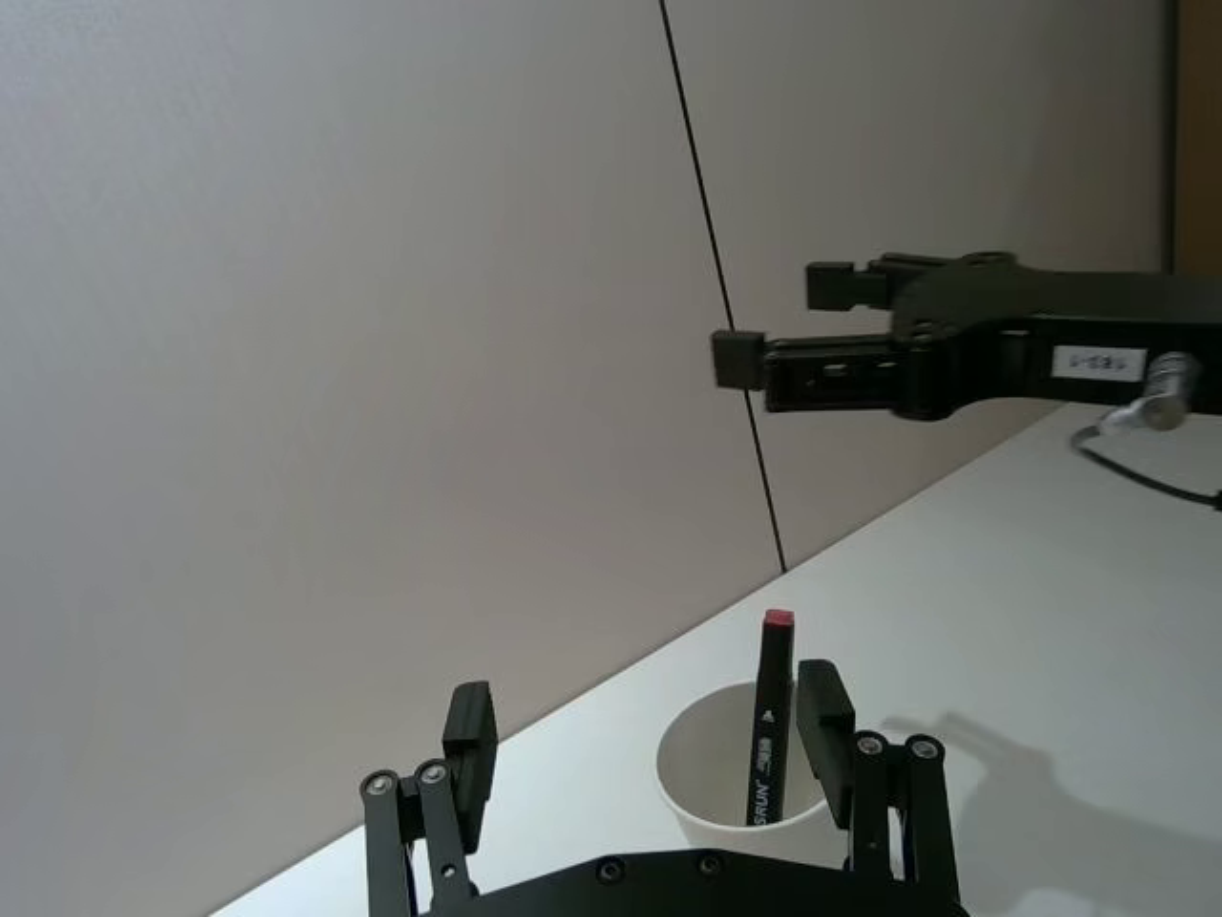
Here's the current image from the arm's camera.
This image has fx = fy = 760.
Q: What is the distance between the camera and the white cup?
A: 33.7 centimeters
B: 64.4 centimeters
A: A
